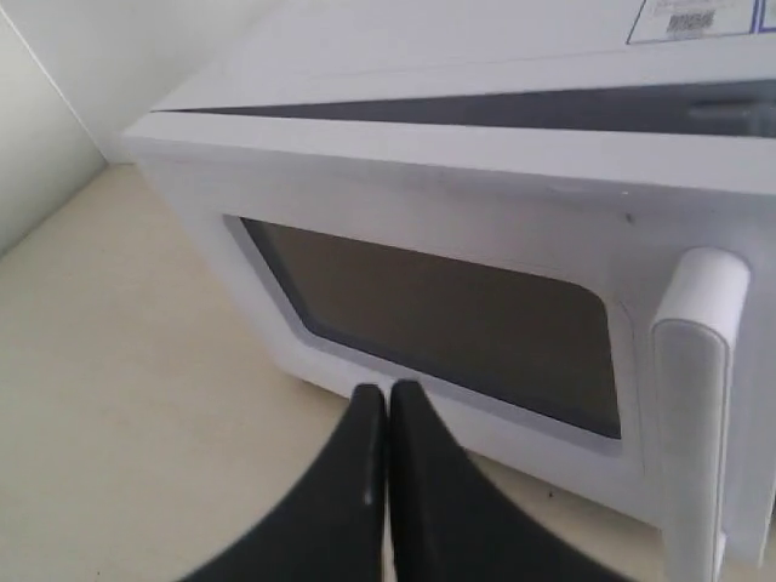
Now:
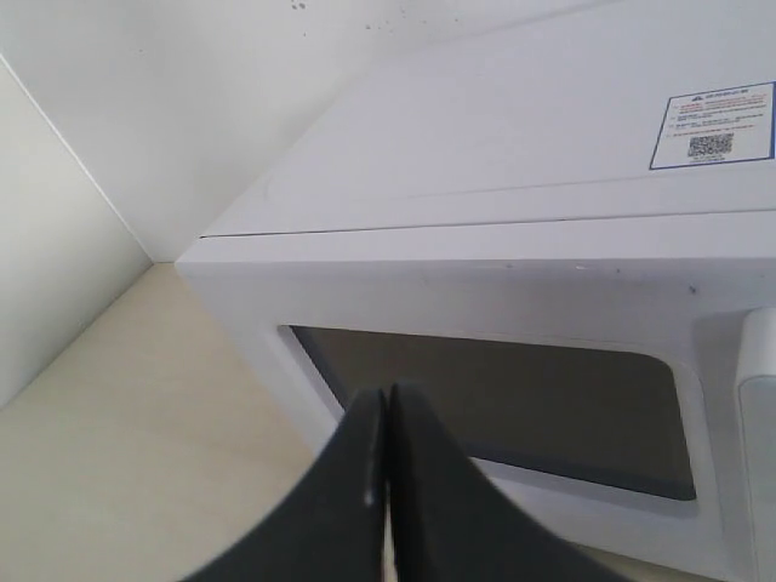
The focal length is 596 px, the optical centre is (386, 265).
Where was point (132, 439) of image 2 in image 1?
[81, 337]
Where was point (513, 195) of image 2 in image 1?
[482, 67]
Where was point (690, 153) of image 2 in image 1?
[669, 29]
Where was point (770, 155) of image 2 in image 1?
[750, 30]
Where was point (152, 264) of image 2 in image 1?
[106, 166]
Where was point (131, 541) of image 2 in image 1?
[78, 433]
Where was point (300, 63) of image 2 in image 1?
out of view
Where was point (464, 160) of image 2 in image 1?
[433, 34]
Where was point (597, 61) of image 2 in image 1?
out of view
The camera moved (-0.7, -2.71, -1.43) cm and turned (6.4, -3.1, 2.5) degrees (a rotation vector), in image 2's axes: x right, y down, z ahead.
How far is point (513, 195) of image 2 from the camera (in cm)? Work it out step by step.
Match in image 1: (482, 67)
Lens distortion: small
Corrected for the turn = (482, 67) rotated by (-6.4, 3.1, -2.5) degrees = (505, 132)
Parallax in y = 132 − 195 = -63 px
Pixels from centre = 132 − 265 = -133 px
Depth = (focal length × move down − pixels from centre × move ahead) / parallax = (596 × (-2.71) − (-133) × (-1.43)) / (-63) = (-1615.16 − 190.19) / (-63) = -1805.35 / (-63) = 28.7 cm
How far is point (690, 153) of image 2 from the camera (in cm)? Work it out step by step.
Match in image 1: (669, 29)
Lens distortion: small
Corrected for the turn = (669, 29) rotated by (-6.4, 3.1, -2.5) degrees = (689, 85)
Parallax in y = 85 − 153 = -68 px
Pixels from centre = 85 − 265 = -180 px
Depth = (focal length × move down − pixels from centre × move ahead) / parallax = (596 × (-2.71) − (-180) × (-1.43)) / (-68) = (-1615.16 − 257.4) / (-68) = -1872.56 / (-68) = 27.5 cm
